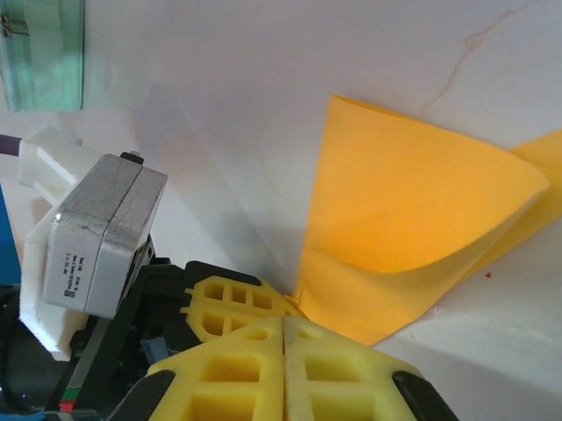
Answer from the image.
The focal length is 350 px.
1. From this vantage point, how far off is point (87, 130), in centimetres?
Approx. 53.8 cm
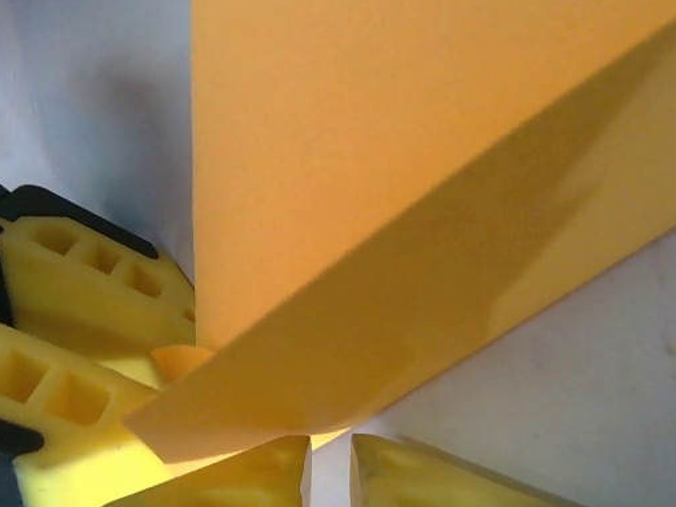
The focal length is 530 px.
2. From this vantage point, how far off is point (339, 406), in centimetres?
Approx. 9.0 cm
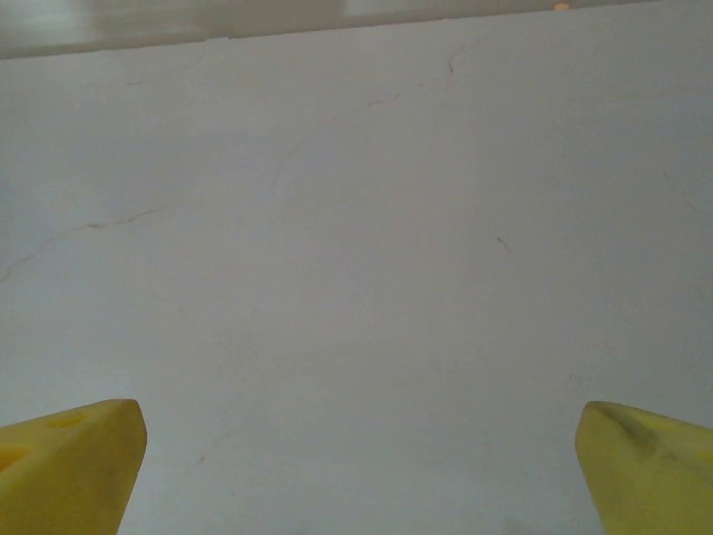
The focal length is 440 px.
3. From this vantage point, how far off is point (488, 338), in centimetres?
Approx. 17.5 cm
